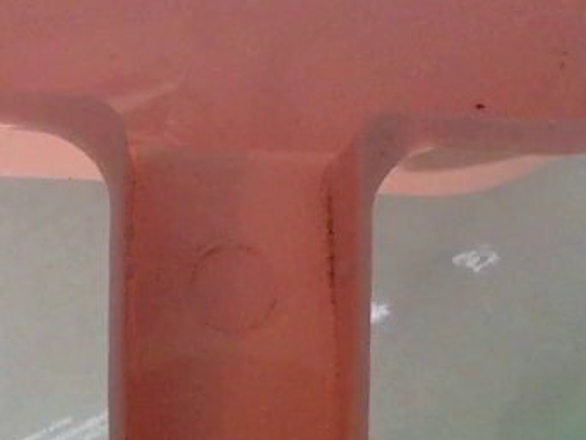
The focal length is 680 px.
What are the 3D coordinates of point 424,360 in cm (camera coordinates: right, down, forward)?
(3.4, 3.7, 17.9)

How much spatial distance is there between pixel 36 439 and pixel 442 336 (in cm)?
11.2

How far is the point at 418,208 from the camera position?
17.0 centimetres

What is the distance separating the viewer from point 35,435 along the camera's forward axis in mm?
175

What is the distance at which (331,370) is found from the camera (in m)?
0.069

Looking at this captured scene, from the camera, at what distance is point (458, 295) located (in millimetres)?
176

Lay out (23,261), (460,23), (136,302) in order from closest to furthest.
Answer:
(136,302) → (460,23) → (23,261)

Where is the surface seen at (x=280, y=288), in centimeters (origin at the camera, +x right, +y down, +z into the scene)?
(-0.1, 0.7, 7.0)

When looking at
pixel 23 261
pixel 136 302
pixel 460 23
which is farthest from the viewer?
pixel 23 261

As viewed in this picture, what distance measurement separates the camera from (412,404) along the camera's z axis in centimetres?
18.1

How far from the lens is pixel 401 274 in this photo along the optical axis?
17.3cm

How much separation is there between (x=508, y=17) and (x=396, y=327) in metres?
0.079

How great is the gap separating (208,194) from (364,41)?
0.079 m

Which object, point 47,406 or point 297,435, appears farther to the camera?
point 47,406

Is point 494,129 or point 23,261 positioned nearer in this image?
point 494,129

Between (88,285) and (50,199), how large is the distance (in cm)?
2.4

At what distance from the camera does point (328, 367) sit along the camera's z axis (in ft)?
0.226

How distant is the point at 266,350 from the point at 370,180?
0.067 feet

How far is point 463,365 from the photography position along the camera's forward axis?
0.589ft

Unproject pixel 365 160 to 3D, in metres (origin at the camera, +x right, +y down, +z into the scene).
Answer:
(0.007, -0.005, 0.063)

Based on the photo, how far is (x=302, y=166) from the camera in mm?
72

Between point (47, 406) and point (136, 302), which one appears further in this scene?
point (47, 406)
